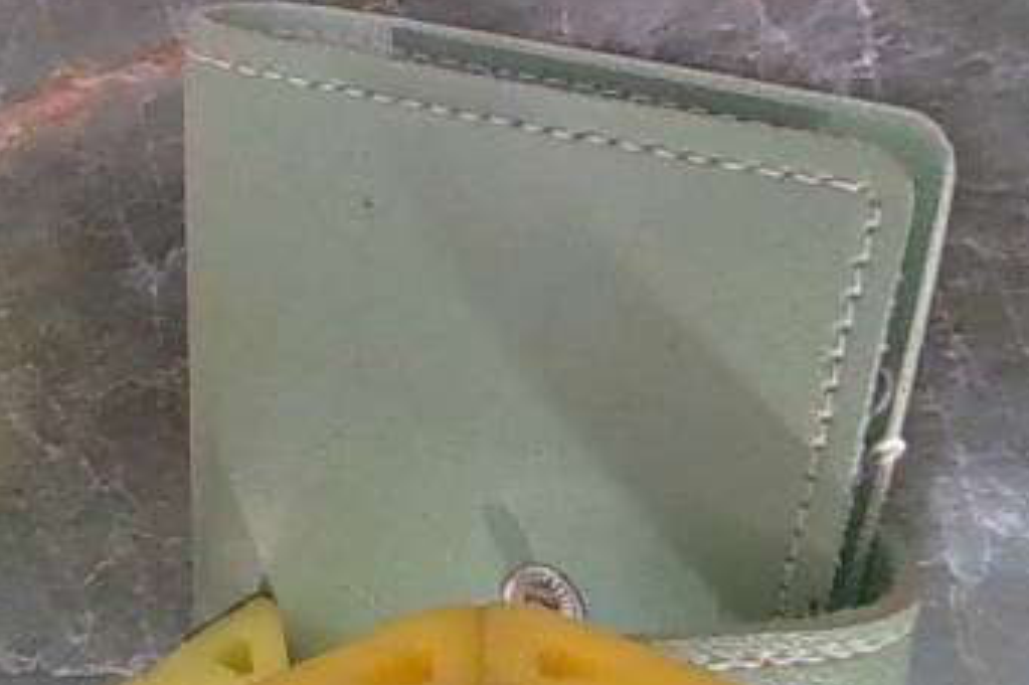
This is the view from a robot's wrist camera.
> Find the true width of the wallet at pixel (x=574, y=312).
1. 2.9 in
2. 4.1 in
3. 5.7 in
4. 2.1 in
1. 2.9 in
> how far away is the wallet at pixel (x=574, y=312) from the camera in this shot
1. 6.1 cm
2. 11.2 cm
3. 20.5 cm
2. 11.2 cm
